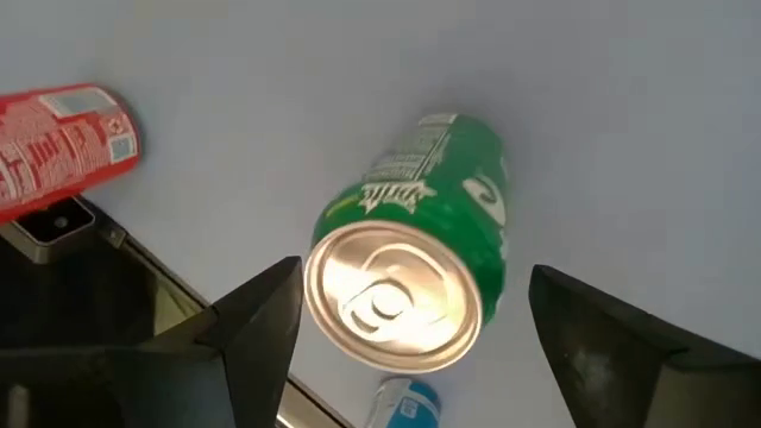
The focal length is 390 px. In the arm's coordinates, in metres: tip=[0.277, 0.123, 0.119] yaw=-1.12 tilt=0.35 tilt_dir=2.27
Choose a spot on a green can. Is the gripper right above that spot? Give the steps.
Green can: pixel (410, 268)
Going straight down, the gripper lands at: (422, 281)
Gap right in the image: about 0.001 m
Gap up in the image: about 0.013 m
Image right, in the arm's axes = (cos(yaw), sin(yaw)) = (cos(-1.12), sin(-1.12)) = (0.436, -0.900)
Image up, in the arm's axes = (-sin(yaw), cos(yaw)) = (0.900, 0.436)
Move = gap right * image right + gap up * image up = 0.001 * (0.436, -0.900) + 0.013 * (0.900, 0.436) = (0.012, 0.005) m
Goal = tip + move = (0.277, 0.123) + (0.012, 0.005) = (0.289, 0.128) m
Length of the move = sqrt(0.012^2 + 0.005^2) = 0.013 m
Lined up (within 0.02 m)? 0.013 < 0.02, so yes
